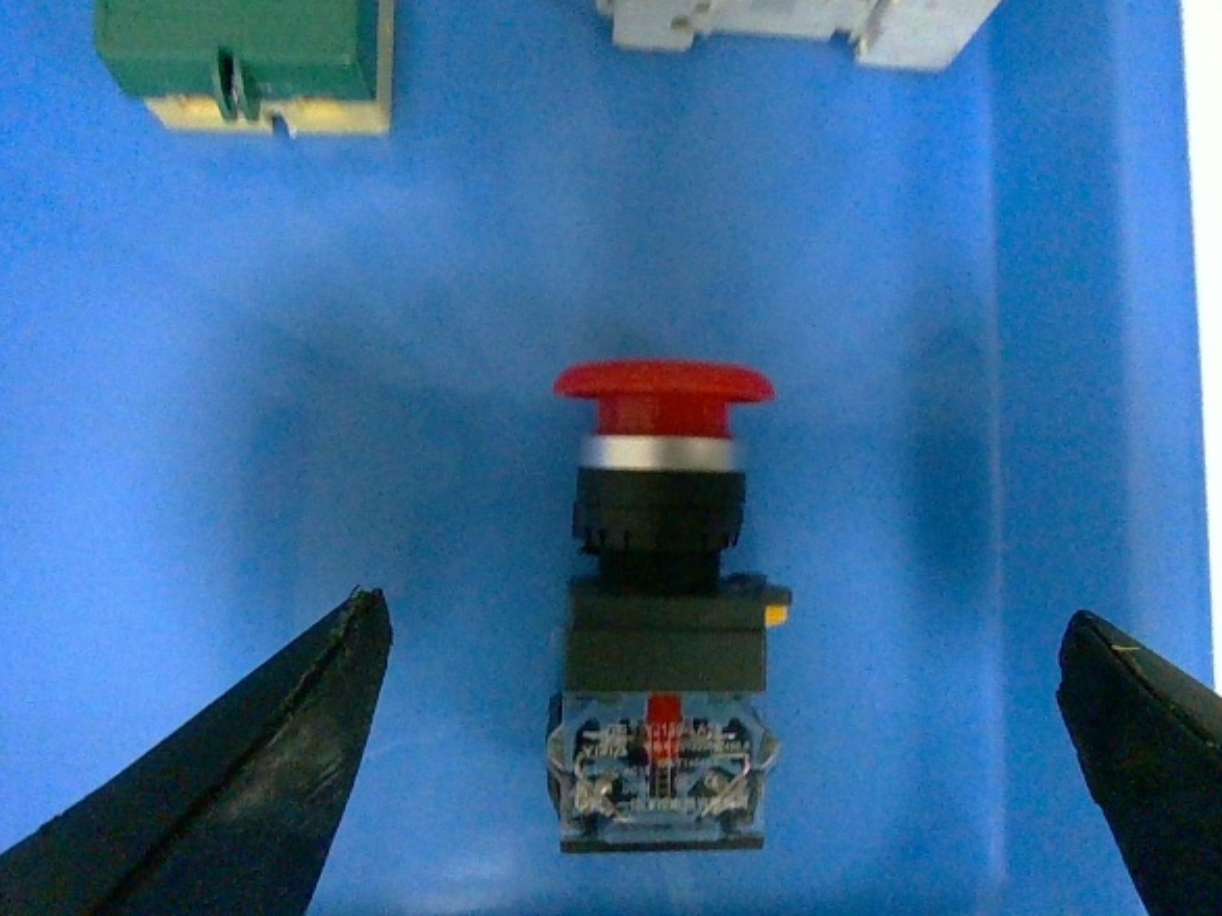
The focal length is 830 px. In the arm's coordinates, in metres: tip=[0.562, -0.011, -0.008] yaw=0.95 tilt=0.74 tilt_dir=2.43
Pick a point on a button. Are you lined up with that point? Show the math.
Button: pixel (660, 615)
Where the gripper would land if lowered straight down: (677, 603)
Offset right in the picture: about -0.002 m
Offset up in the picture: about -0.002 m
Picture right, in the arm's axes = (cos(yaw), sin(yaw)) = (cos(0.95), sin(0.95)) = (0.582, 0.813)
Picture up, in the arm's axes = (-sin(yaw), cos(yaw)) = (-0.813, 0.582)
Move = offset right * picture right + offset up * picture up = -0.002 * (0.582, 0.813) + (-0.002) * (-0.813, 0.582) = (0.000, -0.003) m
New position = tip + move = (0.562, -0.011) + (0.000, -0.003) = (0.562, -0.014) m
Distance to move = sqrt(0.000^2 + (-0.003)^2) = 0.003 m
Lined up (within 0.02 m)? 0.003 < 0.02, so yes
